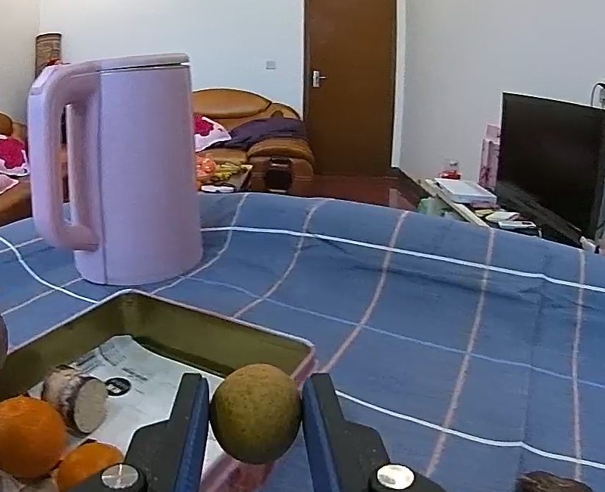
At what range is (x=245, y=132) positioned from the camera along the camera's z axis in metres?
3.48

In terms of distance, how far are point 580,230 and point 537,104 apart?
56.3 centimetres

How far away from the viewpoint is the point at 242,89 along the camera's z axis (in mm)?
4082

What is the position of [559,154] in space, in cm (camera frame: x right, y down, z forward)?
(98.1, -35.0, 155.0)

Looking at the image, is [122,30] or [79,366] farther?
[122,30]

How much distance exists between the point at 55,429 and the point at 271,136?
344.9 centimetres

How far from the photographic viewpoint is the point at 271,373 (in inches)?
4.75

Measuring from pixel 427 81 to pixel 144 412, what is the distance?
146.49 inches

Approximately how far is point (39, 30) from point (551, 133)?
4447 millimetres

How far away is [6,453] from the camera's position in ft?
0.57

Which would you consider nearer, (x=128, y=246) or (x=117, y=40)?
(x=128, y=246)

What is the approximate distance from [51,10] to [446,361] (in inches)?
190.67

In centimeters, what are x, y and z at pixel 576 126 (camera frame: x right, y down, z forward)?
(98.7, -43.0, 141.9)

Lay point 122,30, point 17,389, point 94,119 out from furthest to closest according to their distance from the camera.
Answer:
point 122,30 → point 94,119 → point 17,389

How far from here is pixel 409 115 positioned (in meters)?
4.05

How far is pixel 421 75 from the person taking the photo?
3.63 m

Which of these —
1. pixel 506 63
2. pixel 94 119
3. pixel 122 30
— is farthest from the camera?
pixel 122 30

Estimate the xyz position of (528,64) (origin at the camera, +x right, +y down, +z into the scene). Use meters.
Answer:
(1.124, -0.887, 1.967)

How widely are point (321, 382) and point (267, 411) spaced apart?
1.6cm

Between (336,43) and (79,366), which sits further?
(336,43)

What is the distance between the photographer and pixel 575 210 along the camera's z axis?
1.47 meters

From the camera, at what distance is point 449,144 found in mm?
3117

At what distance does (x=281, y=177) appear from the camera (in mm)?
3278
